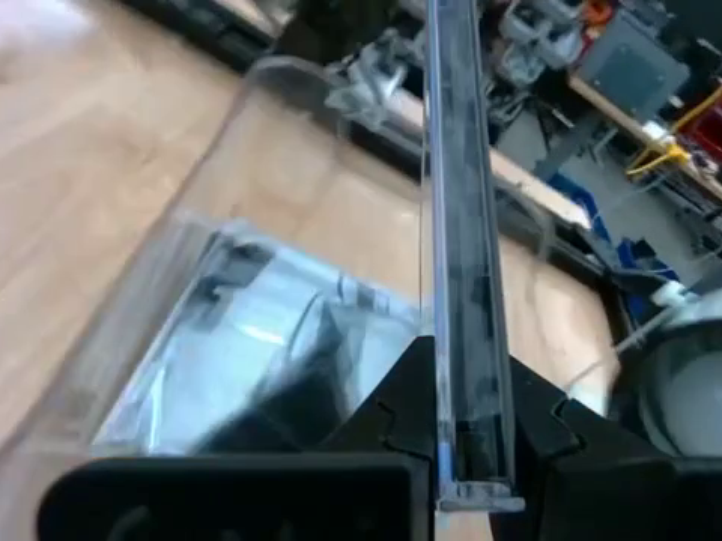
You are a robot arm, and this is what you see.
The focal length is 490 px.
> Based on this photo, what's the distance between pixel x=107, y=313 and pixel x=608, y=328? Use millimeters. A rough figure will do.
It comes to 402 millimetres.
> What distance separates pixel x=63, y=170 from the camera? Use millimeters. A rough figure will do.
265 millimetres, roughly.
> Which is farther away in this picture, pixel x=450, y=329 or pixel x=608, y=328?
Pixel x=608, y=328, it's more distant.
> Which is the far one, pixel x=107, y=313 or pixel x=461, y=505?
Probably pixel x=107, y=313.
> Estimate how far pixel x=181, y=23 lies from pixel x=63, y=170 in the physical scene. Use millimeters. A rough figure will do.
Best guess: 198 millimetres.
> Distance of pixel x=136, y=59 relative to pixel x=461, y=505? Use millimeters. A rough figure will do.
I get 387 millimetres.
